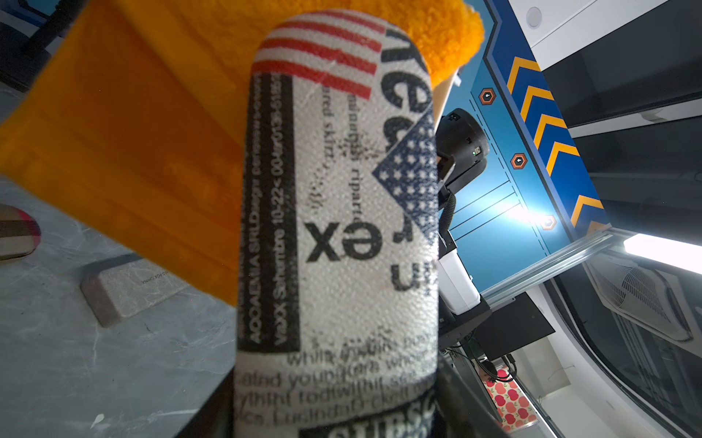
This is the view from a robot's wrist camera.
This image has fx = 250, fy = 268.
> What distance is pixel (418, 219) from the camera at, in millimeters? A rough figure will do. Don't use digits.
Seventy-two millimetres
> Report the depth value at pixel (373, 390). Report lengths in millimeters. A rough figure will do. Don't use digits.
Sixty-seven millimetres
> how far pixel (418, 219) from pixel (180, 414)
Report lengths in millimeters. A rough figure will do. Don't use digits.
Four hundred fifty-two millimetres
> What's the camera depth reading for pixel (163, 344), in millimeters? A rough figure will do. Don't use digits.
Three hundred sixty-nine millimetres
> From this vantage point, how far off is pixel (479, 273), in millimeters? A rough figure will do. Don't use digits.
Seven hundred seventy-two millimetres
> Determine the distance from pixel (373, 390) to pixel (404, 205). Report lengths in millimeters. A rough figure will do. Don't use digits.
Forty-eight millimetres
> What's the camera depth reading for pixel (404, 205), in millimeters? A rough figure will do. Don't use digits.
Seventy-one millimetres
